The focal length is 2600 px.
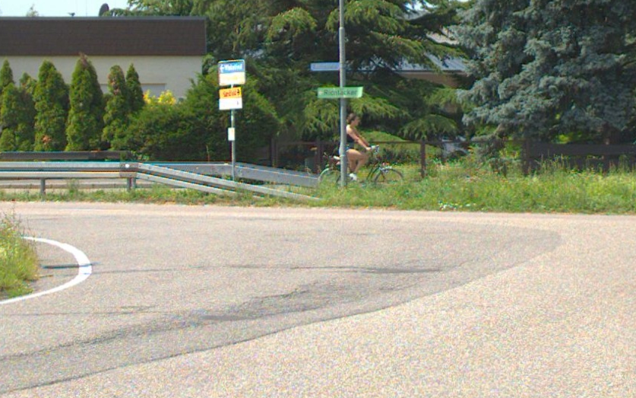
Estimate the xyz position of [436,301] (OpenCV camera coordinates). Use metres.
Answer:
(0.94, 0.81, 20.62)

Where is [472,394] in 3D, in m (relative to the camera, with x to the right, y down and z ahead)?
(0.83, 1.04, 13.98)

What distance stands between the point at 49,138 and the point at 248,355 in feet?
163

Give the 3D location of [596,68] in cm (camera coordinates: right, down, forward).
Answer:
(691, -320, 6466)

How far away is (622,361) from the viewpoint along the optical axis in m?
15.8

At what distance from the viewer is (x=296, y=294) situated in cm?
2162

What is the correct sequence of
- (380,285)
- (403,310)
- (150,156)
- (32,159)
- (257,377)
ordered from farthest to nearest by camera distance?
(150,156)
(32,159)
(380,285)
(403,310)
(257,377)

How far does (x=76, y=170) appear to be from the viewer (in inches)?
2070

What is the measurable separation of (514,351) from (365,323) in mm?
2372

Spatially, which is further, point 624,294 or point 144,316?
point 624,294

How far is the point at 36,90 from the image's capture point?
65194mm

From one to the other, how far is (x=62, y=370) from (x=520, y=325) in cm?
430

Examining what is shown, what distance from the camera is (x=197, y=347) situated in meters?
16.6

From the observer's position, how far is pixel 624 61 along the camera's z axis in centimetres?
6413

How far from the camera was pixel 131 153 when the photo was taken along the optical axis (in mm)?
64214

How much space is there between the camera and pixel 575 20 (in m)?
65.6

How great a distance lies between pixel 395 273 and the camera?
23.8 m

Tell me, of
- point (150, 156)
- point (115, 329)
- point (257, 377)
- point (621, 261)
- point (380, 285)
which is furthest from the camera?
point (150, 156)

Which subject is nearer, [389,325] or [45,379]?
[45,379]

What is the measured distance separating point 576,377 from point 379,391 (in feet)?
4.57

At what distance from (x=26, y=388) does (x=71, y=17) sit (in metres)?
59.2

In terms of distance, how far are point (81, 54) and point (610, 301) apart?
2117 inches

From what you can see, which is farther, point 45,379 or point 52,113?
point 52,113
